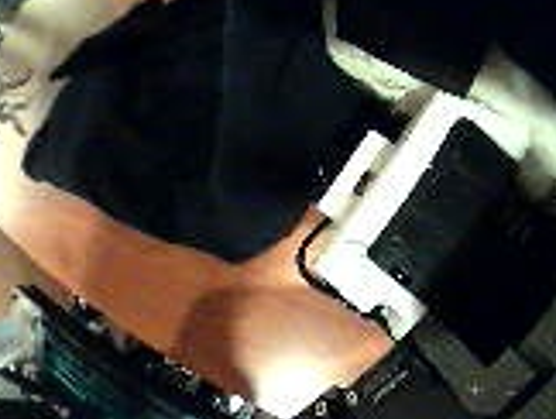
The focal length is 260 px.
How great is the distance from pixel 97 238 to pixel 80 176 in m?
0.078

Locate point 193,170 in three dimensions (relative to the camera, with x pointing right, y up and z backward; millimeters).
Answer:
(-75, 37, -229)

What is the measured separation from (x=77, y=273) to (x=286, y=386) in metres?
0.288

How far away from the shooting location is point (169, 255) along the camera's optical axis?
0.787ft

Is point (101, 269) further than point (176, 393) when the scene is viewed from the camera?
No

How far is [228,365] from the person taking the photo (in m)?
0.215

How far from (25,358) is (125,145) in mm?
493

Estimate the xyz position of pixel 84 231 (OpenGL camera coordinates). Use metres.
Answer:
(-0.239, -0.021, -0.267)

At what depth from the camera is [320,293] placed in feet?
0.685

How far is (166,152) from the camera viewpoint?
9.29 inches

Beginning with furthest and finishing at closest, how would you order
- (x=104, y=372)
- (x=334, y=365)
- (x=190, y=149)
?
(x=104, y=372), (x=190, y=149), (x=334, y=365)

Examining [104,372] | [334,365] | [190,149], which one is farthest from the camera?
[104,372]

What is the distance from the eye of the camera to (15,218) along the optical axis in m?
0.308

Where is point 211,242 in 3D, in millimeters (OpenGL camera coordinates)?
(-60, -29, -226)

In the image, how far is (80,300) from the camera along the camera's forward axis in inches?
14.68

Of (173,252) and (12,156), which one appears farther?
(12,156)

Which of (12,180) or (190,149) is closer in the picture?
(190,149)

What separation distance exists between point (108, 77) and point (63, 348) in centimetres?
45.5

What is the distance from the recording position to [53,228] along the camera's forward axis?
0.922ft

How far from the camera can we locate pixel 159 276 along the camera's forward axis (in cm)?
24.0

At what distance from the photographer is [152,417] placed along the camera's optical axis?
0.914 feet

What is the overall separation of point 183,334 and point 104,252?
0.137 meters

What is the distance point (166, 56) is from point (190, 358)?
321mm
